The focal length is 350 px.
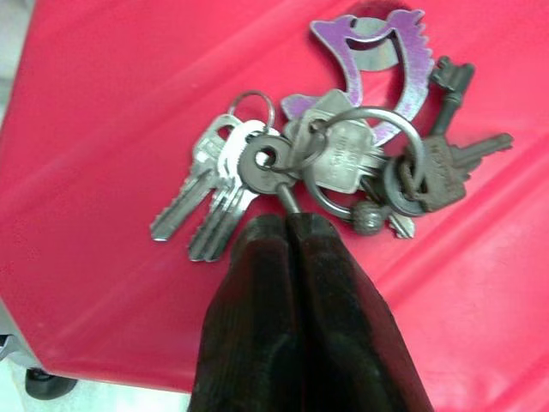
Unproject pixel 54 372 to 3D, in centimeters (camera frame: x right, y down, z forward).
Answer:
(-6.7, 5.2, 10.7)

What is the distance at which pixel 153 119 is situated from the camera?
12.1 cm

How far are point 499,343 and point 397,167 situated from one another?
6.4cm

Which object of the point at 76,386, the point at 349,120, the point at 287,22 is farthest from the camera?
the point at 76,386

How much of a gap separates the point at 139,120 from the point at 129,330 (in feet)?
0.229

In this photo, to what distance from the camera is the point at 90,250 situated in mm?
113

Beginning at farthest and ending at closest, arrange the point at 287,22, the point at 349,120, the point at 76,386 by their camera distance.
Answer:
the point at 76,386, the point at 287,22, the point at 349,120

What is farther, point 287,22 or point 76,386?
point 76,386

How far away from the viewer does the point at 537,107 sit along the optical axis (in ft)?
0.392

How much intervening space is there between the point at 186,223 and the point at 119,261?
0.024 metres

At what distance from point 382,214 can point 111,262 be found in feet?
0.284

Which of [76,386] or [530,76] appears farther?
[76,386]

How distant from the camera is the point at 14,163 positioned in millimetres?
117

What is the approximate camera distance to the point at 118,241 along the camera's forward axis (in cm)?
11.3

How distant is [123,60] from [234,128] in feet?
0.161

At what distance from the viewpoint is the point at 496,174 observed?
116 mm

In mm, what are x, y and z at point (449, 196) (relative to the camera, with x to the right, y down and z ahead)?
(50, -2, 98)

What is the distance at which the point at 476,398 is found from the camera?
0.340ft

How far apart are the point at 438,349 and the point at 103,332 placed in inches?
4.12

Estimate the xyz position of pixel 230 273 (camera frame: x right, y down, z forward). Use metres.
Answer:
(-0.009, 0.015, 0.073)

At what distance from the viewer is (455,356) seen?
0.106 m

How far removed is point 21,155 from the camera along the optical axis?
11.7 centimetres
